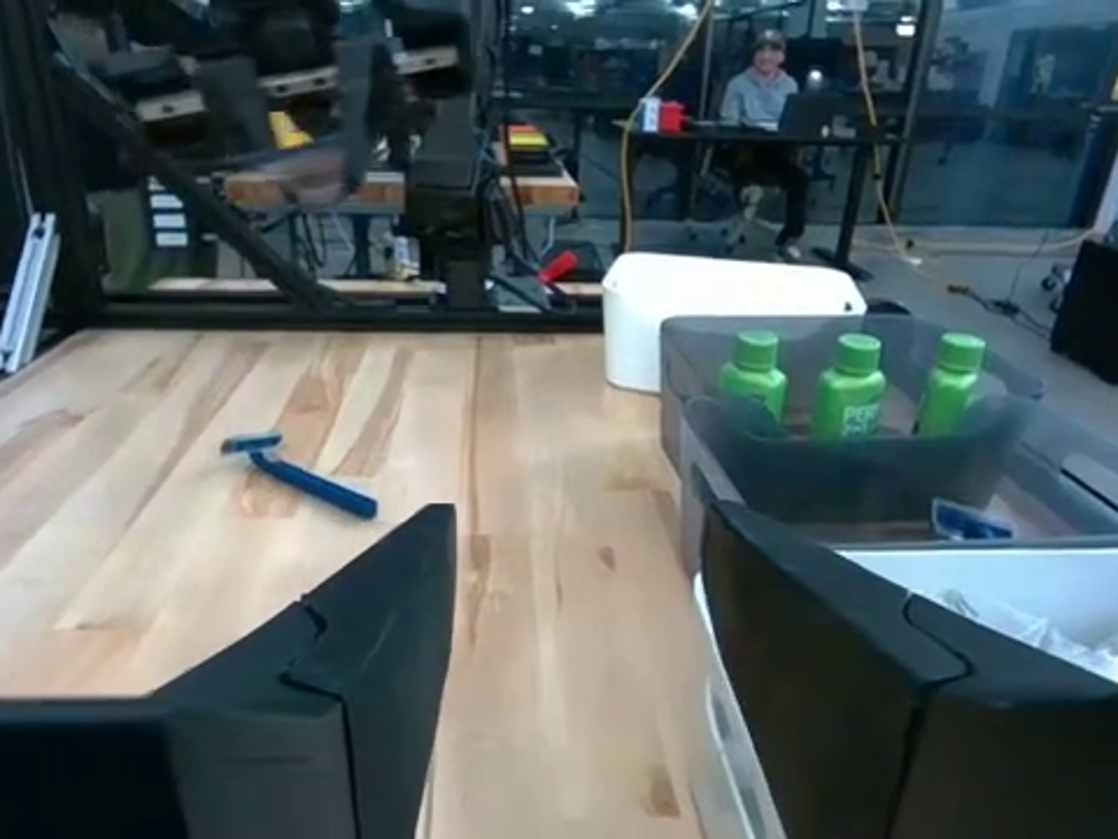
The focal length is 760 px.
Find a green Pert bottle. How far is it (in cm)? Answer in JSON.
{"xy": [751, 381], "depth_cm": 41.6}
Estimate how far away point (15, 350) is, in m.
0.62
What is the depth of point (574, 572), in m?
0.39
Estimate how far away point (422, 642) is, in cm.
8.2
